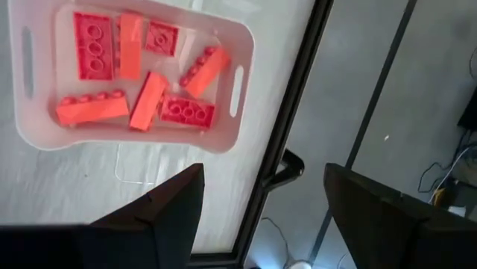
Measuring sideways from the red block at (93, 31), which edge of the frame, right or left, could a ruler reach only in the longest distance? right
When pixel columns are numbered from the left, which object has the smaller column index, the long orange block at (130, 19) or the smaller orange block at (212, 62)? the long orange block
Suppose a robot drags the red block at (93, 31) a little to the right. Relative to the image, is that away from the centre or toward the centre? toward the centre
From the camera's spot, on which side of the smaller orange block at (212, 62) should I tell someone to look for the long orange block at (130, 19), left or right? left
